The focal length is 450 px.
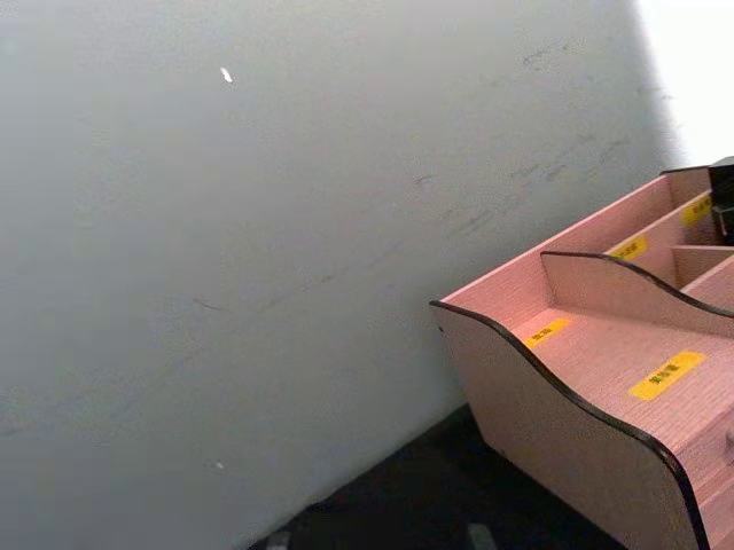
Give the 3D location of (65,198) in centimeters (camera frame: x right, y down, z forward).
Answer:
(-25.3, -5.8, 37.3)

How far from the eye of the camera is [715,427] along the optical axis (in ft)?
0.964

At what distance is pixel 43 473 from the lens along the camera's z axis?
1.304ft

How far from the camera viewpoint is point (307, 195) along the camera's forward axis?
0.444 metres

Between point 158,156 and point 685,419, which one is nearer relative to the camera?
point 685,419

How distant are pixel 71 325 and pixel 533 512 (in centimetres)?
43.6

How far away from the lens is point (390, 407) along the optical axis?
1.678 feet

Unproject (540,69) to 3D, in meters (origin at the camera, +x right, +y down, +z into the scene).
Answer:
(0.199, -0.231, 0.521)

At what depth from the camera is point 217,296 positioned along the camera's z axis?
42.7 centimetres

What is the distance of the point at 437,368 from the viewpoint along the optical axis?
52.6cm

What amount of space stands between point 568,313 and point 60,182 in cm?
48.1

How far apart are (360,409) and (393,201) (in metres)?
0.231

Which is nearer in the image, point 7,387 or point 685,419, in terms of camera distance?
point 685,419

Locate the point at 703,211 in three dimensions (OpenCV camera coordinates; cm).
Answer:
(35.0, -5.9, 46.8)

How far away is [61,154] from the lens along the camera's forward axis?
36.8 cm

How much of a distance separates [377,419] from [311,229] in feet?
0.745

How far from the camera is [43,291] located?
37.7 cm

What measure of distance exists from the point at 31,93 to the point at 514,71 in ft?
1.530

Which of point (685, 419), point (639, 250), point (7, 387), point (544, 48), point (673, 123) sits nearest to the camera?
point (685, 419)

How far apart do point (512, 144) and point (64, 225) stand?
0.456 m

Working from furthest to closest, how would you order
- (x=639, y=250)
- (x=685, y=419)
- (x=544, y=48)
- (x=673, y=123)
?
(x=673, y=123)
(x=544, y=48)
(x=639, y=250)
(x=685, y=419)

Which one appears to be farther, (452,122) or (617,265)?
(452,122)

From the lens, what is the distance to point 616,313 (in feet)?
1.387
